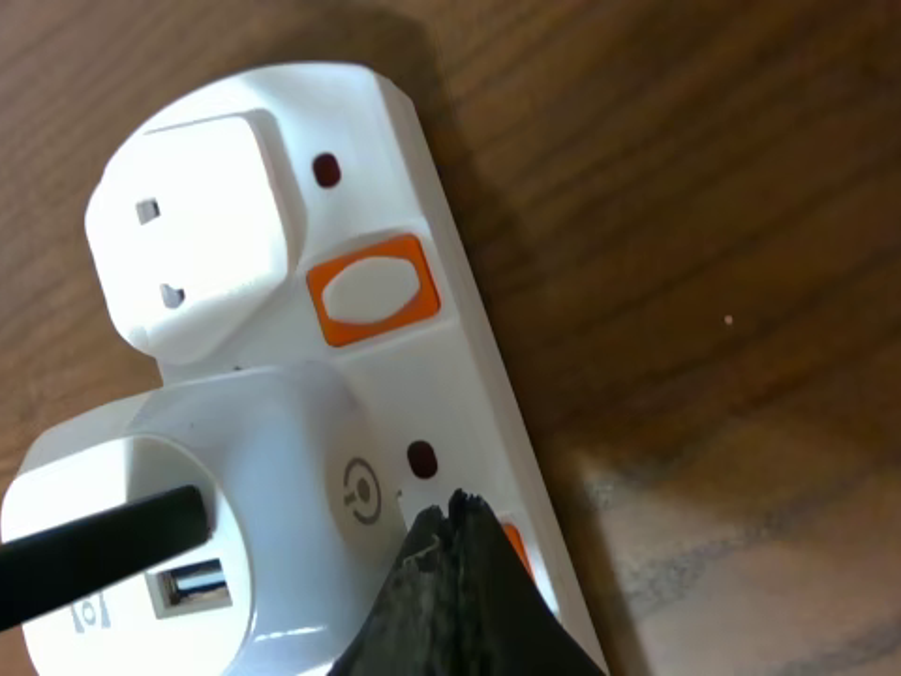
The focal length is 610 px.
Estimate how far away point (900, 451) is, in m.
0.10
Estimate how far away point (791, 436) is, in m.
0.10
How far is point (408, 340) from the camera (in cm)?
10.9
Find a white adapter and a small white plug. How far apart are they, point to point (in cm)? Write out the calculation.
White adapter: pixel (331, 414), depth: about 8.8 cm
Small white plug: pixel (184, 209), depth: about 11.8 cm
Gap across the image: about 4.9 cm
Depth gap = 11.8 - 8.8 = 3.0 cm
Total distance = sqrt(gap across the image^2 + depth gap^2) = sqrt(4.9^2 + 3.0^2) = 5.7 cm
